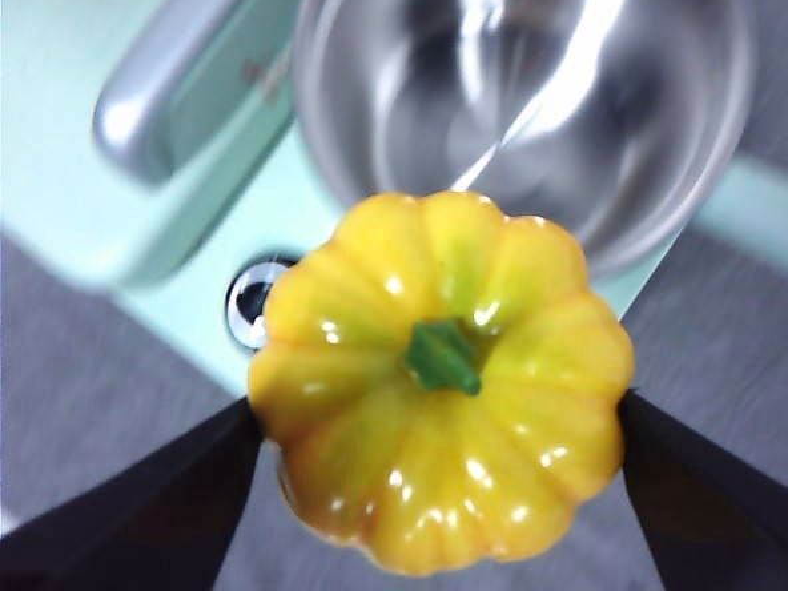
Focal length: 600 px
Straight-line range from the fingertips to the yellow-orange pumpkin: 1 in.
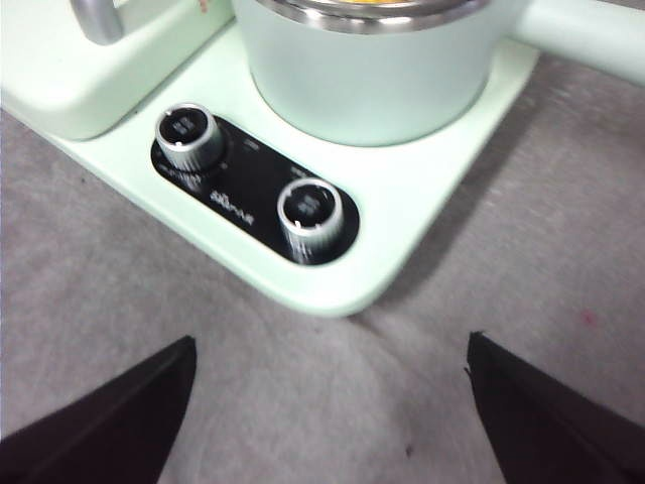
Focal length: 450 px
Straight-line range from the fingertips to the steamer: 6 in.
